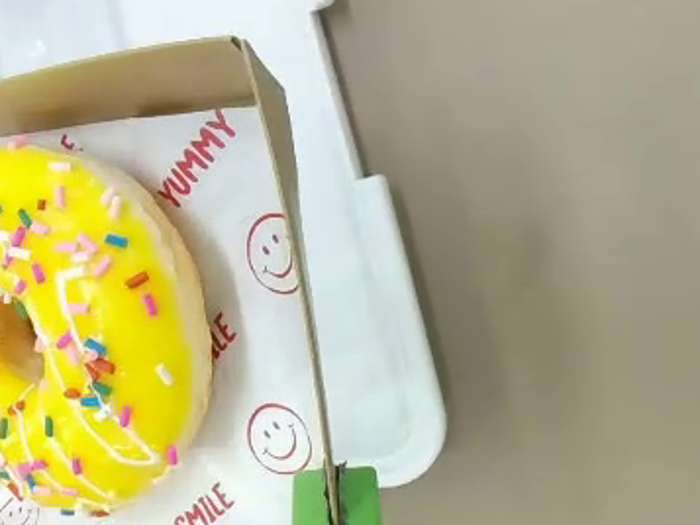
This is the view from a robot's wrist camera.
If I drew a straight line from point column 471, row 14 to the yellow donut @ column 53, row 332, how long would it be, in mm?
Estimated: 301mm.
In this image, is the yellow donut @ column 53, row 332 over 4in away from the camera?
Yes
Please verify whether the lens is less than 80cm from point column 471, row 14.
Yes
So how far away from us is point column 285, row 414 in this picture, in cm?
I'd say 16.6cm.
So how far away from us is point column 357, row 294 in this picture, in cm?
41.4cm from the camera.
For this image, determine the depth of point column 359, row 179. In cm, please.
It's about 39.1cm away.
